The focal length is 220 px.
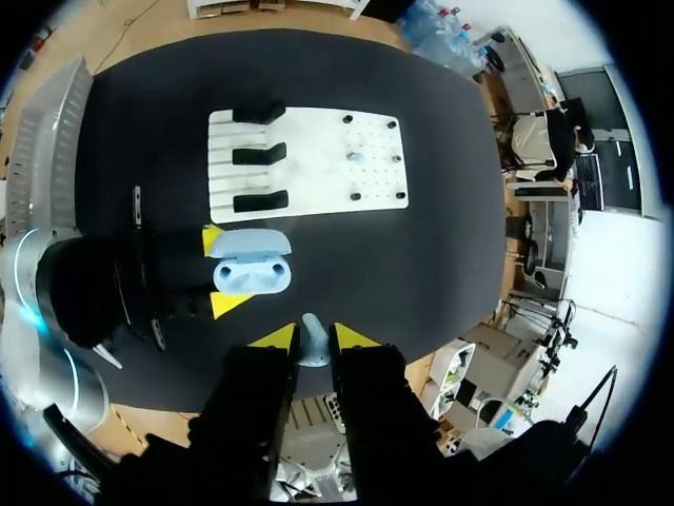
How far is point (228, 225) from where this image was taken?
0.27 m

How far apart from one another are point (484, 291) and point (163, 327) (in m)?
0.69

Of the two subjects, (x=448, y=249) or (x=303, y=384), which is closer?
(x=303, y=384)

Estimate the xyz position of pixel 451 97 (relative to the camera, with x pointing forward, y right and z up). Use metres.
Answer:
(0.361, 0.291, 0.338)

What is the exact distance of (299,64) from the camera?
266mm

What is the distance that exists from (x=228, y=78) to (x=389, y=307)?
1.490 ft

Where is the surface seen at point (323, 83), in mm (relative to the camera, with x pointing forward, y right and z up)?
(282, 1, 254)

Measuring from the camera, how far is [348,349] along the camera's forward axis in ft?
0.28

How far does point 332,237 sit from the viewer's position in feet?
1.04

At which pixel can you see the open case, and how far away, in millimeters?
[252, 277], 133 millimeters

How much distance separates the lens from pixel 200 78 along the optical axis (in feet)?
0.74

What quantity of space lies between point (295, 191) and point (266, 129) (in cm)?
9.6

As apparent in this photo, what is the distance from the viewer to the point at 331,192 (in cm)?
30.3

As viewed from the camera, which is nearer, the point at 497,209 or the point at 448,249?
the point at 448,249

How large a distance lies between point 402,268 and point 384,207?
0.11m

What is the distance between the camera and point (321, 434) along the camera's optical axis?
0.39 m

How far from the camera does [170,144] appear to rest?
0.23m

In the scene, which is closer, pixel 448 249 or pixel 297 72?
pixel 297 72

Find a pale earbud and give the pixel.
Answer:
(312, 346)
